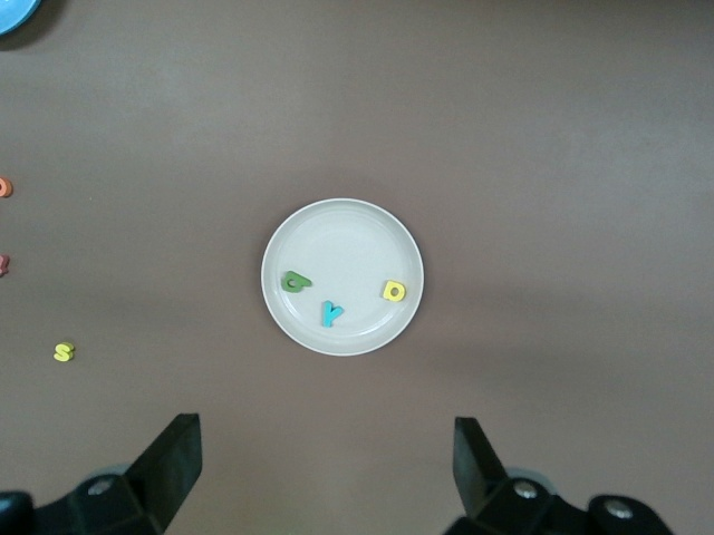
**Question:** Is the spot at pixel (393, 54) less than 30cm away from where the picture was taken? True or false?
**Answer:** false

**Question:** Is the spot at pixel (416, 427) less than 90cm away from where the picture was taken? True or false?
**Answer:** true

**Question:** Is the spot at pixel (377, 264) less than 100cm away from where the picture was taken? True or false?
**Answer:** true

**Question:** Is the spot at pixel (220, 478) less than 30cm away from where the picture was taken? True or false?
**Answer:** false

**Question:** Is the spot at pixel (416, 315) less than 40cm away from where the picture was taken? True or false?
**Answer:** false

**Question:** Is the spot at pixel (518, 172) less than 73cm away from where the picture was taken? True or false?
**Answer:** true

